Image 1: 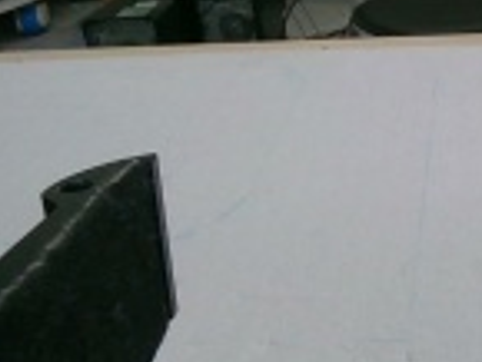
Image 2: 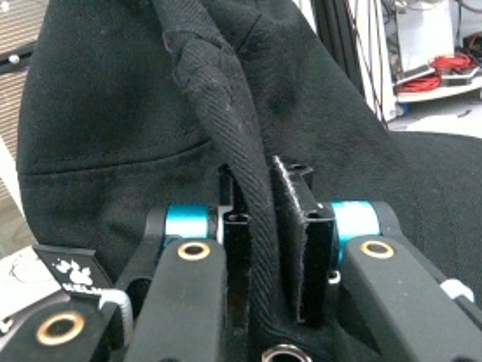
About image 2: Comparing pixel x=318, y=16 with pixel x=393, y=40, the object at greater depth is pixel x=393, y=40.
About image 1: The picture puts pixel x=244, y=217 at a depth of 28.8 cm.
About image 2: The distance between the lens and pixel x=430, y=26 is 245.9 cm.
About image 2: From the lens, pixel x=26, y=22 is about 193.4 cm away.
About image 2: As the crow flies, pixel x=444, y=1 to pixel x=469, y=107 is 75.8 cm.
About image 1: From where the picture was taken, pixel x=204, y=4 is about 179.0 cm away.
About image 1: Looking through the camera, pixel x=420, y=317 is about 21.8 cm away.
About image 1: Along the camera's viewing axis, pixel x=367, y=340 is 21.4 cm out.
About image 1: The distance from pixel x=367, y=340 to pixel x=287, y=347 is 2.4 cm.
